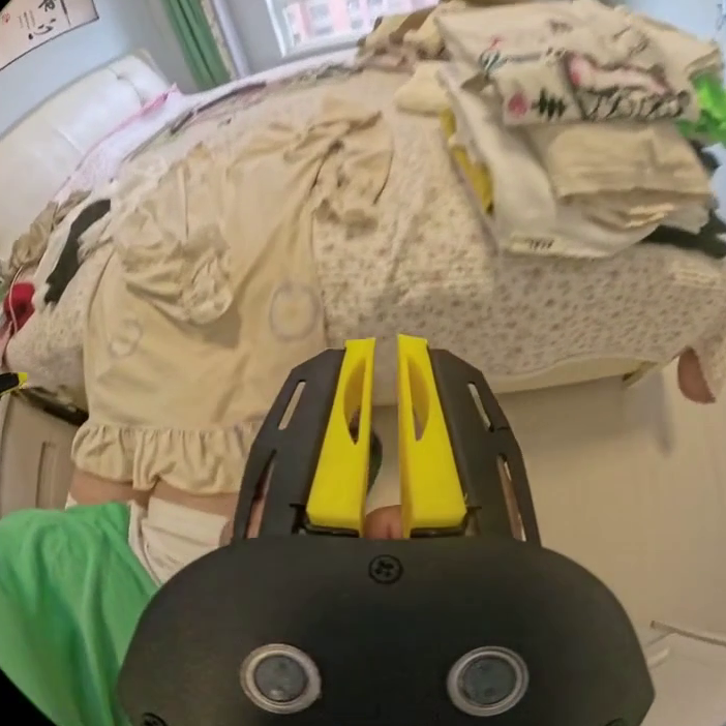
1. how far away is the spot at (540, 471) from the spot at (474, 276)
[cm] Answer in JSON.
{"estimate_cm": 77.8}
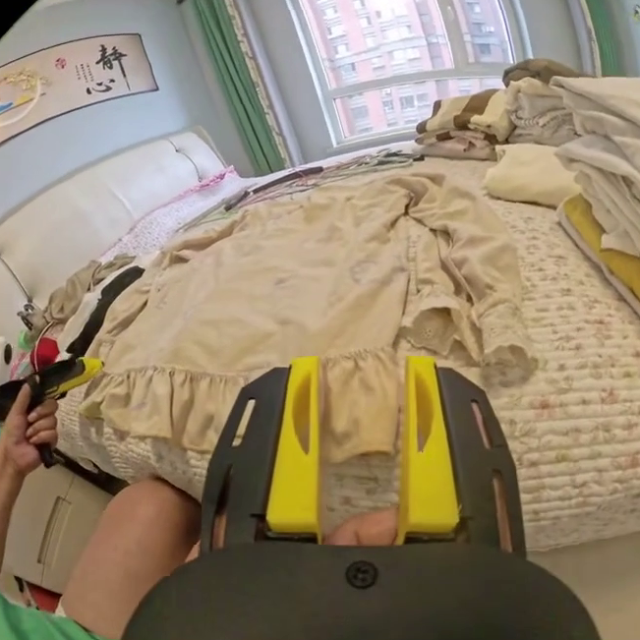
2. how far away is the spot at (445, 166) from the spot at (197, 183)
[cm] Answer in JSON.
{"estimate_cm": 182.0}
